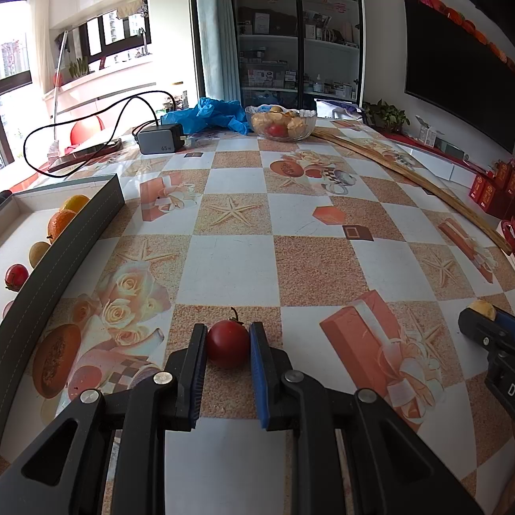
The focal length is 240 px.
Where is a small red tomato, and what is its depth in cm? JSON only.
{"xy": [229, 343], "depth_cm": 10.4}
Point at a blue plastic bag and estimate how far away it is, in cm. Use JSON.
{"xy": [209, 113], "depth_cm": 35.9}
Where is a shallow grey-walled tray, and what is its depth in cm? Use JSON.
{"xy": [46, 273], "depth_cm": 13.5}
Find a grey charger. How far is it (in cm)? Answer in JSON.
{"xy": [160, 139], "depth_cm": 31.8}
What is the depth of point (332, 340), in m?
0.12
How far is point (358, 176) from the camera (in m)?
0.26
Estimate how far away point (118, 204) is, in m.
0.22
